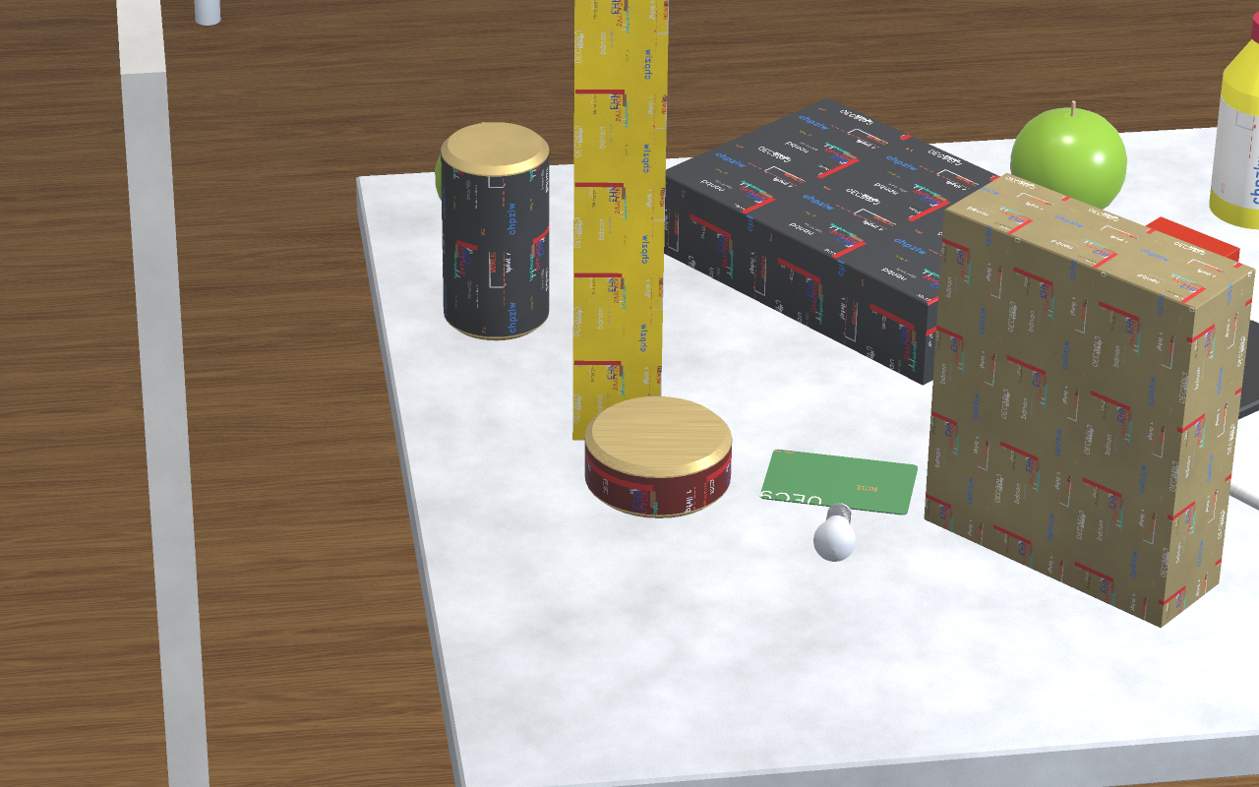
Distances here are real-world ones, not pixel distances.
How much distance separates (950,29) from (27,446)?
1.266 metres

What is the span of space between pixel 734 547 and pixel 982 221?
0.241m

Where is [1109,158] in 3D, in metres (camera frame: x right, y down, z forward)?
(0.312, -0.152, 2.346)

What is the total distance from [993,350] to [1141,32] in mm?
2105

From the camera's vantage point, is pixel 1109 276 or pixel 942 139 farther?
pixel 942 139

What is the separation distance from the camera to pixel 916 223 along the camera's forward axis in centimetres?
225.6

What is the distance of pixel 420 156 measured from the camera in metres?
3.749

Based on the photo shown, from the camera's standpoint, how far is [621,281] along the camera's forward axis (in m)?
2.086

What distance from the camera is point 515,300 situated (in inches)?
87.57

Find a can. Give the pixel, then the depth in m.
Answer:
(495, 230), 2.196 m

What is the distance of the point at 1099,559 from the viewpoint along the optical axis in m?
1.994

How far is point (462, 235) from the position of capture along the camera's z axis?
220.5 cm

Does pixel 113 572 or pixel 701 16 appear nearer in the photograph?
pixel 113 572

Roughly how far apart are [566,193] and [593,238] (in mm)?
340

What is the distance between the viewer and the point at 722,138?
379.3cm

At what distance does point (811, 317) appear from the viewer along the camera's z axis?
88.69 inches

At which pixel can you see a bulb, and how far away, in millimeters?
(835, 534), 2022 millimeters

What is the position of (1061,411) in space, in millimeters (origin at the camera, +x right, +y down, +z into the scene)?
(235, 10, 1969)

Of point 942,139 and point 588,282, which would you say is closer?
point 588,282
